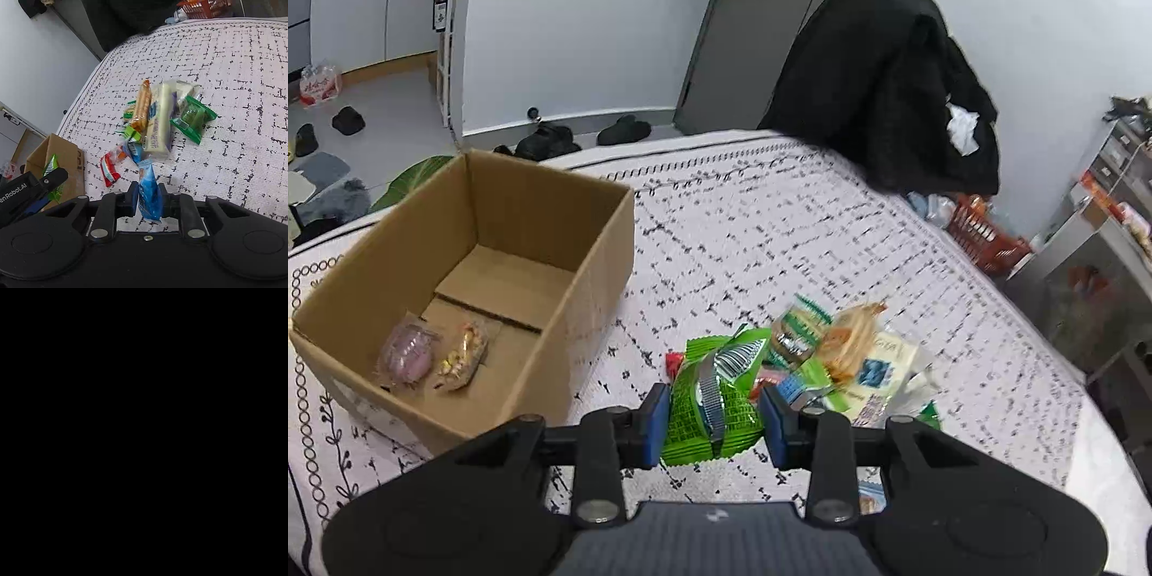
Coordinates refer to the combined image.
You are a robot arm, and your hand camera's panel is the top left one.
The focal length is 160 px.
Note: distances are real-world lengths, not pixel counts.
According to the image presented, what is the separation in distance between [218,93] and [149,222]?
231mm

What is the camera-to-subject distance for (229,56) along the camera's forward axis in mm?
273

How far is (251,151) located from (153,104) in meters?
0.17

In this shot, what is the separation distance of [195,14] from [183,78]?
342 mm

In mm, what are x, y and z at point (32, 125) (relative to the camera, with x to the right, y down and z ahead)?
(-954, -164, 1172)

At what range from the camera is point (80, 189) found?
306 mm

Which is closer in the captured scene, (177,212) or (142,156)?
(177,212)

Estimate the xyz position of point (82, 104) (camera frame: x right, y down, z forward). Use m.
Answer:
(-0.199, -0.128, 0.498)

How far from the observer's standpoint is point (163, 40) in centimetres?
42.5

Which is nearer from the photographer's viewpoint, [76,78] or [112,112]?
[112,112]

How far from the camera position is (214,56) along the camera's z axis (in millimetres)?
297

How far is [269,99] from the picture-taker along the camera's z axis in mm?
195

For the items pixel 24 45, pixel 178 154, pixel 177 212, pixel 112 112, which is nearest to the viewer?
pixel 177 212

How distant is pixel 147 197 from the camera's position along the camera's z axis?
12.9 centimetres

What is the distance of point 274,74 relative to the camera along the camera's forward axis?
0.666ft

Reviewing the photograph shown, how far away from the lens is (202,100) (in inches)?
10.33

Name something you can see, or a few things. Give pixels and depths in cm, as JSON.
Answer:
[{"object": "blue snack packet", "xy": [149, 195], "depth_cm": 12.9}, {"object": "red packet", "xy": [109, 170], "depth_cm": 29.1}, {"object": "long white packet", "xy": [161, 123], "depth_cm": 24.0}, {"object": "orange-brown biscuit packet", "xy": [142, 106], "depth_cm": 27.3}, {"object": "dark green packet", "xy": [192, 117], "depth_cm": 22.1}]

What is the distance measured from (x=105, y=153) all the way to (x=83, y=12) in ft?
4.37
